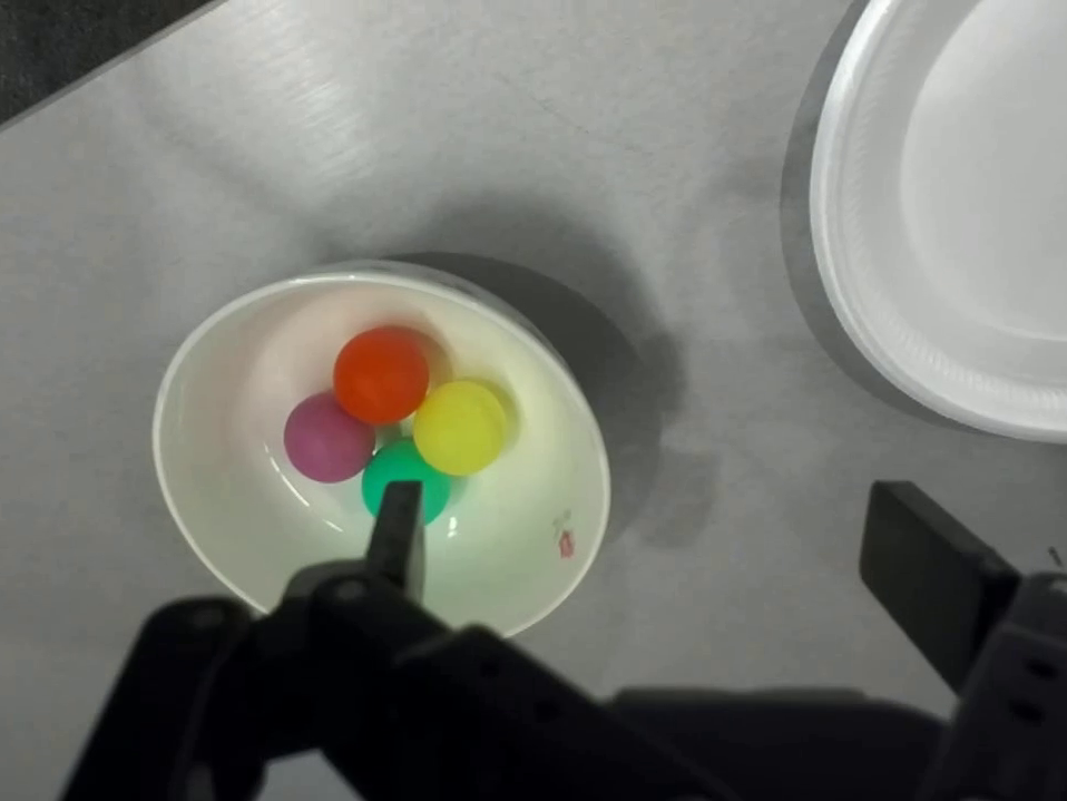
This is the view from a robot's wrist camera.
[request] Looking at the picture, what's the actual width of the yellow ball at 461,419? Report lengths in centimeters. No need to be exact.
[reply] About 4 cm
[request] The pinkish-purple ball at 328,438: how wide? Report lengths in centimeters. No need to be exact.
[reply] About 4 cm
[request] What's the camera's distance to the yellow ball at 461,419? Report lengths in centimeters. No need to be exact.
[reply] About 34 cm
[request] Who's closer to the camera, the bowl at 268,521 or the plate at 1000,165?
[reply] The plate
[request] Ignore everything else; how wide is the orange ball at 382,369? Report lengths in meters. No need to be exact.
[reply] About 0.04 m
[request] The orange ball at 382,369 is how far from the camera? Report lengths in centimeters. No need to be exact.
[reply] About 33 cm
